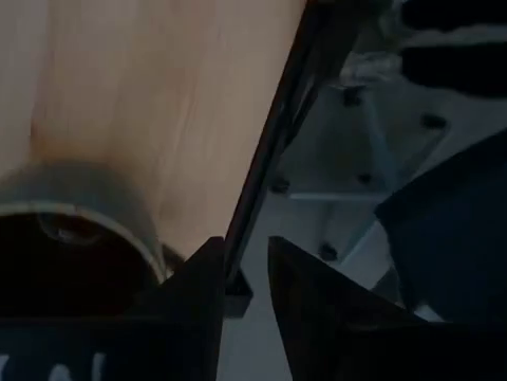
Prompt: Should a helper move the black frame rail @ (264, 159) left or right, as seen here, to put it in line with the gripper? Return JSON.
Response: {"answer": "left"}

Prompt: On which side of the gripper does the dark mug @ (38, 249) appear in the picture, right or left? Return JSON.
Response: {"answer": "left"}

Prompt: Considering only the image's vertical axis, to reach the black frame rail @ (264, 159), which way does the dark mug @ (38, 249) need to move? Return JSON.
Response: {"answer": "up"}

